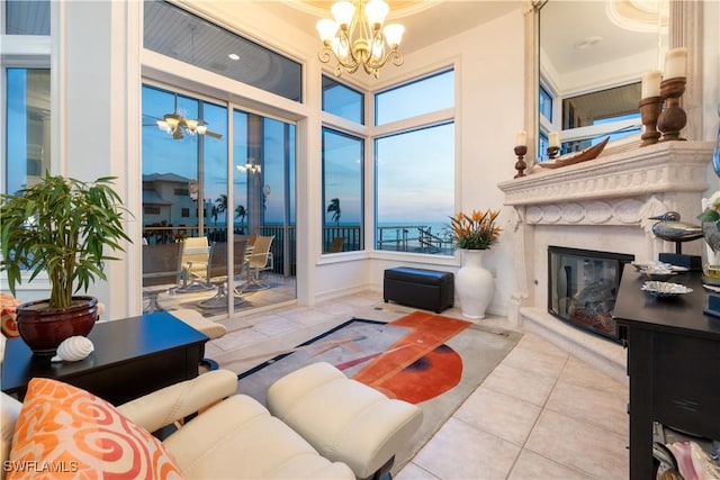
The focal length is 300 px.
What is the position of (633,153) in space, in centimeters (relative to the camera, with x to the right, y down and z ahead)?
(181, -57, 198)

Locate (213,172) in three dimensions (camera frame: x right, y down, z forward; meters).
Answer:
(-1.66, -0.77, 3.40)

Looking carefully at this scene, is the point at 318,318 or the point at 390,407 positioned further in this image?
the point at 318,318

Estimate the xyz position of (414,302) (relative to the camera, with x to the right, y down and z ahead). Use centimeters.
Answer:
(71, 82, 390)

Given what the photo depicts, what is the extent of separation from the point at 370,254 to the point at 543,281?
2557mm

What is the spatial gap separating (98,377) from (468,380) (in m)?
2.09

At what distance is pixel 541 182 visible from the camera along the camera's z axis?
288 cm

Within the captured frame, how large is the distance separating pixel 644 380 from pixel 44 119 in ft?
13.9

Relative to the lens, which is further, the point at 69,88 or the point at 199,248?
the point at 199,248

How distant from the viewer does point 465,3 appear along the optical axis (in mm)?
3422

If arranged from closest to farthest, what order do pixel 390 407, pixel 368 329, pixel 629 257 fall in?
pixel 390 407, pixel 629 257, pixel 368 329

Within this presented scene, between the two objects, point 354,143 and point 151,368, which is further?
point 354,143

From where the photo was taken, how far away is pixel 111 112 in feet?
8.13

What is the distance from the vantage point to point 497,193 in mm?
3711

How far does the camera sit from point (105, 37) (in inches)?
97.8

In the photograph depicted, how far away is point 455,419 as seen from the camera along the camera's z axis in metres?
1.74

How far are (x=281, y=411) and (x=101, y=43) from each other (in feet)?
10.6

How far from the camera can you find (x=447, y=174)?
427 cm

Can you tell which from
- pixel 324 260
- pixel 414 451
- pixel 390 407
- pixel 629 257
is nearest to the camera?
pixel 390 407

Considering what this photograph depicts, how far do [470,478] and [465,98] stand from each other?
401 cm

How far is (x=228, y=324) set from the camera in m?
3.34

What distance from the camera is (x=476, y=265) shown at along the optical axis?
355 cm

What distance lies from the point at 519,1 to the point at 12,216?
4.62 metres
